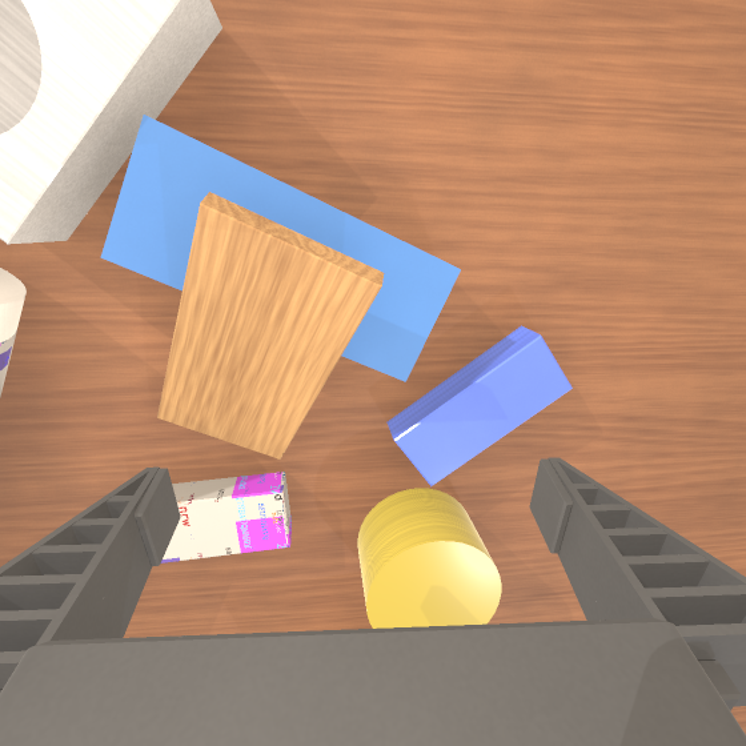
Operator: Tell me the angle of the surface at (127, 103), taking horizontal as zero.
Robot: 90 degrees
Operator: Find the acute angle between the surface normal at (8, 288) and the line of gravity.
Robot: 90 degrees
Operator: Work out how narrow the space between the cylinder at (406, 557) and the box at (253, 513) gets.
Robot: 3cm
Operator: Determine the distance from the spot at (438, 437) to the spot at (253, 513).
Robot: 9cm
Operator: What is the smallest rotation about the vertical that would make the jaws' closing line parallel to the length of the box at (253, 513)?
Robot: 3 degrees
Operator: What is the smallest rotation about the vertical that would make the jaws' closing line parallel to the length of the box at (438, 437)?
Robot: 36 degrees
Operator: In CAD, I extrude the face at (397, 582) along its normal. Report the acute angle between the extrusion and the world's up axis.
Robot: 0 degrees
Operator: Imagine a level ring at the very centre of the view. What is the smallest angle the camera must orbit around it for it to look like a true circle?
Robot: 19 degrees
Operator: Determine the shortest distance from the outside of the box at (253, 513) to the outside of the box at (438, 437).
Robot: 5cm
